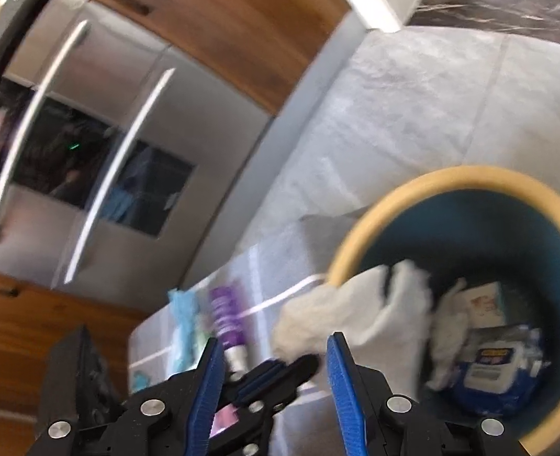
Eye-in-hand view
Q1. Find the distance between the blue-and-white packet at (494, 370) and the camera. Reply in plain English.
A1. The range from the camera to the blue-and-white packet at (494, 370) is 0.27 metres.

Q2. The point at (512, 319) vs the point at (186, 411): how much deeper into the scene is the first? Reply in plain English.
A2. Compared with the point at (186, 411), the point at (512, 319) is farther from the lens by 0.27 metres.

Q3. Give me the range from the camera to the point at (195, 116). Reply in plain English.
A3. The z-distance from the camera to the point at (195, 116) is 0.65 metres.

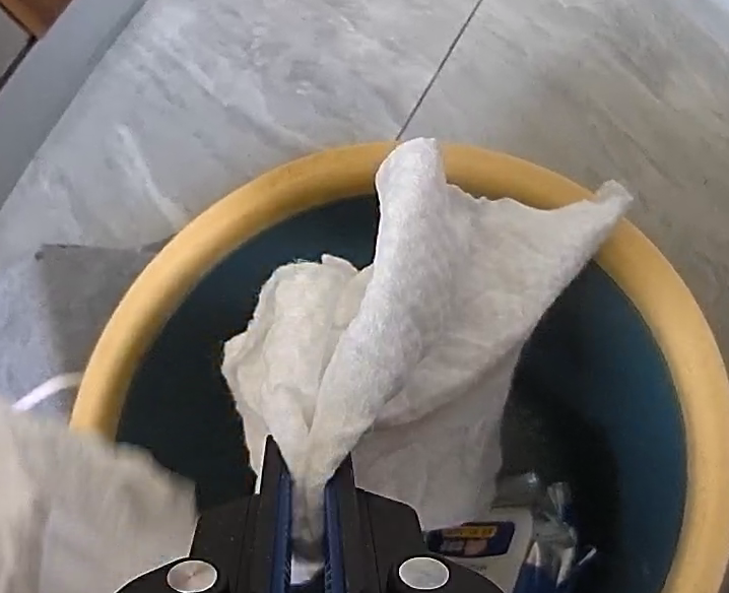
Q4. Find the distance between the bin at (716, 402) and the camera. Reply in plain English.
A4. The range from the camera to the bin at (716, 402) is 0.18 metres.

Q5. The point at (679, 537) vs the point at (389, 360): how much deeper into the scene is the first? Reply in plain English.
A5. Compared with the point at (389, 360), the point at (679, 537) is farther from the lens by 0.06 metres.

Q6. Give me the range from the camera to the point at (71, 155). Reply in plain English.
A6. The z-distance from the camera to the point at (71, 155) is 0.67 metres.

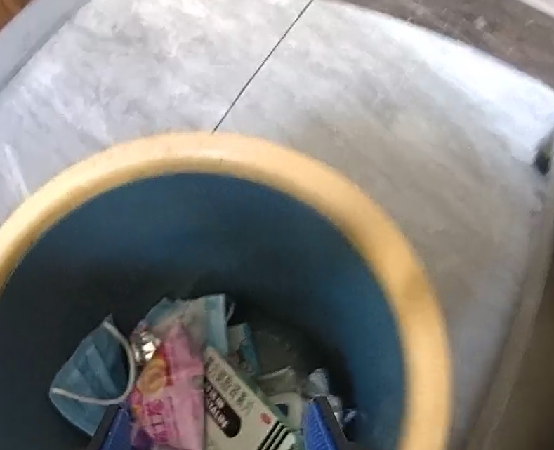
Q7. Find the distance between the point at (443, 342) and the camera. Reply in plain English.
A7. The range from the camera to the point at (443, 342) is 0.17 metres.

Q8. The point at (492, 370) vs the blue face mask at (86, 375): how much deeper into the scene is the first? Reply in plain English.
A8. Compared with the blue face mask at (86, 375), the point at (492, 370) is farther from the lens by 0.12 metres.

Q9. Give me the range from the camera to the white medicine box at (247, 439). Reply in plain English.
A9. The z-distance from the camera to the white medicine box at (247, 439) is 0.27 metres.

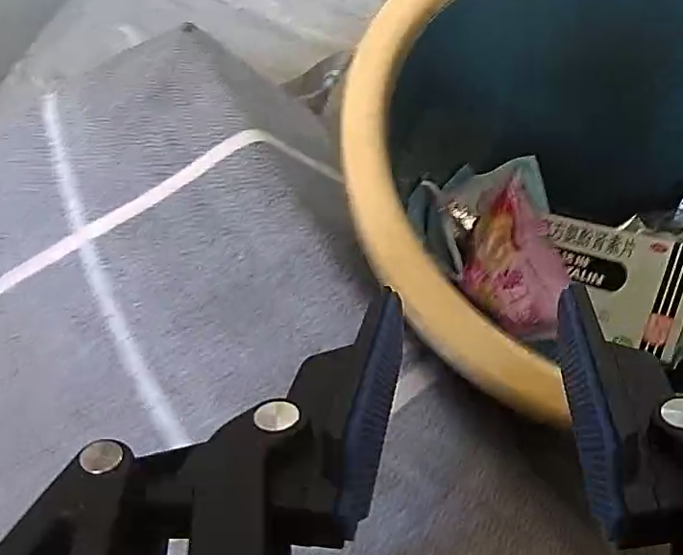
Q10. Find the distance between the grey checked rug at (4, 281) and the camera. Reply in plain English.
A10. The range from the camera to the grey checked rug at (4, 281) is 0.24 metres.

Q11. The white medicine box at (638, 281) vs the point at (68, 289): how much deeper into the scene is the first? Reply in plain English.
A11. Compared with the point at (68, 289), the white medicine box at (638, 281) is farther from the lens by 0.08 metres.

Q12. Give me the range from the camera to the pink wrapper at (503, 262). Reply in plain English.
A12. The z-distance from the camera to the pink wrapper at (503, 262) is 0.34 metres.

